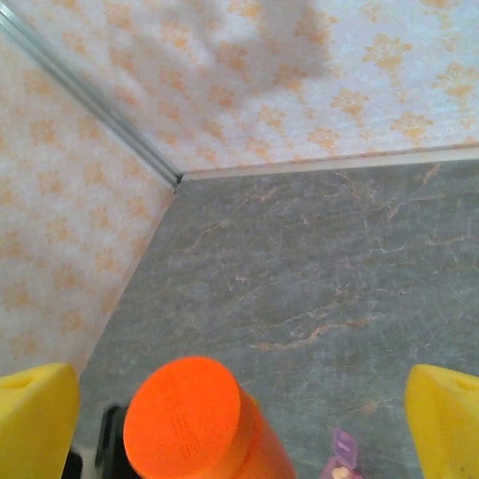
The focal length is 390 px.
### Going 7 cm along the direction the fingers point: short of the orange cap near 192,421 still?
nope

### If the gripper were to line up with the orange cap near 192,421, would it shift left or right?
The orange cap near 192,421? left.

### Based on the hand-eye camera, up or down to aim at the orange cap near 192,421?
In the picture, down.

